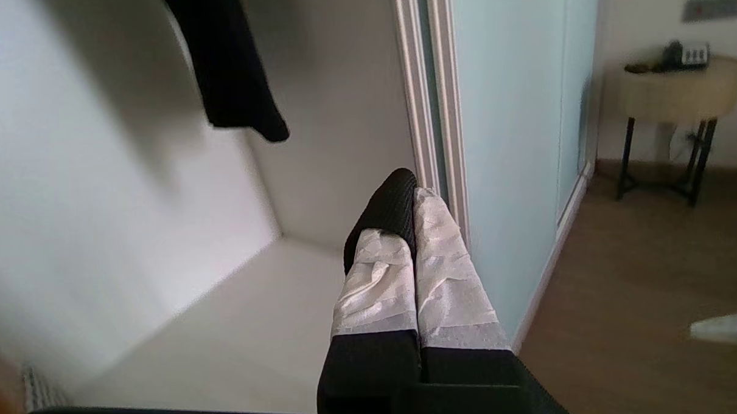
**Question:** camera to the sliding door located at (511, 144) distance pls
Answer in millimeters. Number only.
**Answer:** 903

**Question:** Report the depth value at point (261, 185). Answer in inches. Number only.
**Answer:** 40.4

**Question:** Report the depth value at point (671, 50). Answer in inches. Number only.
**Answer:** 69.6

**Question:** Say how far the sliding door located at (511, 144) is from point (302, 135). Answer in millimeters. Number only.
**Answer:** 470

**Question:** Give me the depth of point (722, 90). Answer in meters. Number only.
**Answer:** 1.561

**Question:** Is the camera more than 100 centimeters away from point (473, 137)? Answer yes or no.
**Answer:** no

